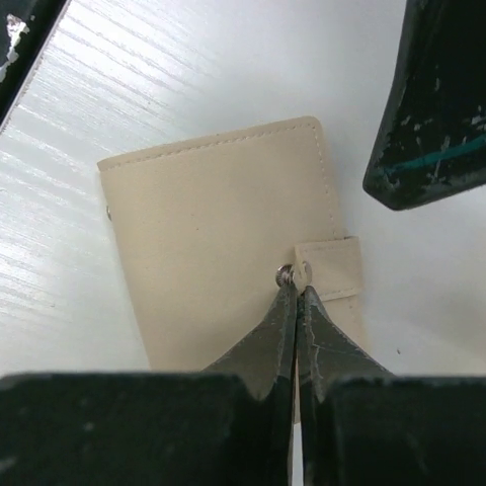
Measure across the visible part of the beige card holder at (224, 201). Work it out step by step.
True size ~ 7.6 cm
Edges: (125, 274), (345, 230)
Apparent size = sqrt((345 - 125)**2 + (274 - 230)**2) = 224 px
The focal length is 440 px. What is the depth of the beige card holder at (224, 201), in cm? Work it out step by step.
Distance from the camera = focal length * true size / apparent size = 440 * 7.6 / 224 = 14.9 cm
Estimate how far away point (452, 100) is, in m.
0.087
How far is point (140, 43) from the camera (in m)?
0.145
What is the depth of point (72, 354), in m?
0.143
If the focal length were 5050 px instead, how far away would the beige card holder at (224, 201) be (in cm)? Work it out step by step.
Distance from the camera = focal length * true size / apparent size = 5050 * 7.6 / 224 = 171.3 cm
